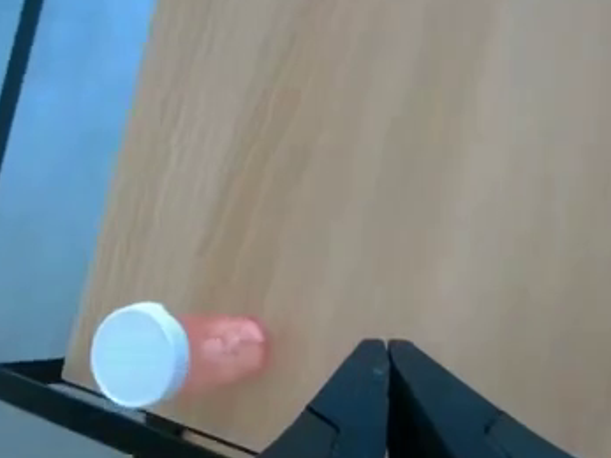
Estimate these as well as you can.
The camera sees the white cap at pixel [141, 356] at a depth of 15.1cm.
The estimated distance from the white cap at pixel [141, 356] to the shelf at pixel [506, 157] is 12.6cm.
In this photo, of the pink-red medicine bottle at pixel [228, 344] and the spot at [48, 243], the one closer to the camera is the pink-red medicine bottle at pixel [228, 344].
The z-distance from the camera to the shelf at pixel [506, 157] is 18.2cm.
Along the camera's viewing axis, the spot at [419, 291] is 18.6cm out.
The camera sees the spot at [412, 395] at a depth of 7.9cm.
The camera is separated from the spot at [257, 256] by 20.9cm.
